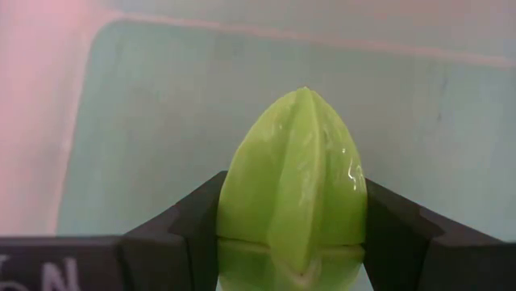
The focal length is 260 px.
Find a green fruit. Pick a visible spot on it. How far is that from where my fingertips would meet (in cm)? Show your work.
Where the fingertips would meet: pixel (282, 188), depth ≈ 10.9 cm
Green fruit: pixel (293, 205), depth ≈ 8.0 cm
Forward = object depth - fingertip depth = 8.0 - 10.9 = -2.9 cm
Right of the fingertips ≈ 0.0 cm
Down from the fingertips ≈ 0.0 cm
Straight-line distance = sqrt(forward^2 + right^2 + down^2) = sqrt((-2.9)^2 + 0.0^2 + 0.0^2) = 2.9 cm
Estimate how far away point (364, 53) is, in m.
0.131
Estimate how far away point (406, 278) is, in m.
0.063
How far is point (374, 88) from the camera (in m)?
0.129
